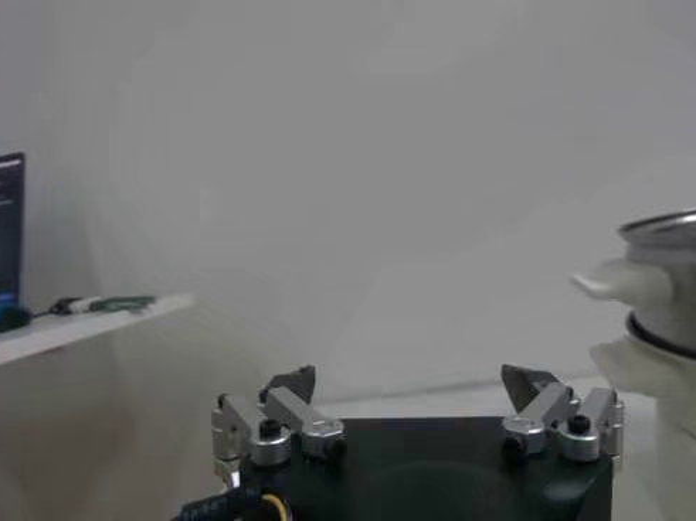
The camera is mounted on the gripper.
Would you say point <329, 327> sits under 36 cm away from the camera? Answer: No
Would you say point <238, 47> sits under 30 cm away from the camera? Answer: No
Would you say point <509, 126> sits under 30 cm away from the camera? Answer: No
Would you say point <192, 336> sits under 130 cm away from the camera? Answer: Yes
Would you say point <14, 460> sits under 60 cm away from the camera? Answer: No
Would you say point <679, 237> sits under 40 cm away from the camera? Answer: Yes
